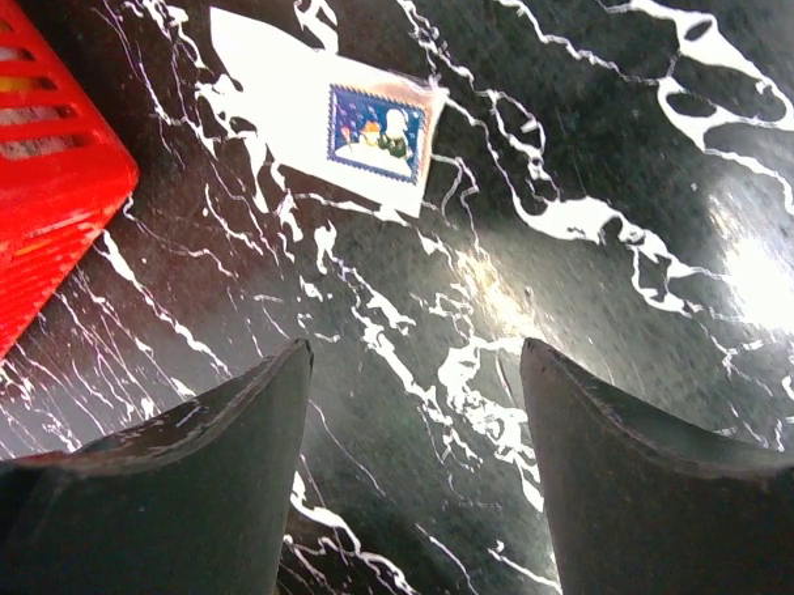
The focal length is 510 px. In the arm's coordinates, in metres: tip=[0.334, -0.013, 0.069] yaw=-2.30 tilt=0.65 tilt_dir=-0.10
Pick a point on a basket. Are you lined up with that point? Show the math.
Basket: pixel (68, 173)
Where the gripper would land, going straight down: (480, 288)
Offset right in the picture: about -0.155 m
Offset up in the picture: about 0.044 m
Picture right, in the arm's axes = (cos(yaw), sin(yaw)) = (cos(-2.30), sin(-2.30)) = (-0.666, -0.746)
Picture up, in the arm's axes = (-sin(yaw), cos(yaw)) = (0.746, -0.666)
Move = offset right * picture right + offset up * picture up = -0.155 * (-0.666, -0.746) + 0.044 * (0.746, -0.666) = (0.136, 0.086) m
New position = tip + move = (0.334, -0.013) + (0.136, 0.086) = (0.470, 0.073) m
Length of the move = sqrt(0.136^2 + 0.086^2) = 0.161 m
Lined up (within 0.02 m)? 0.161 >= 0.02, so no
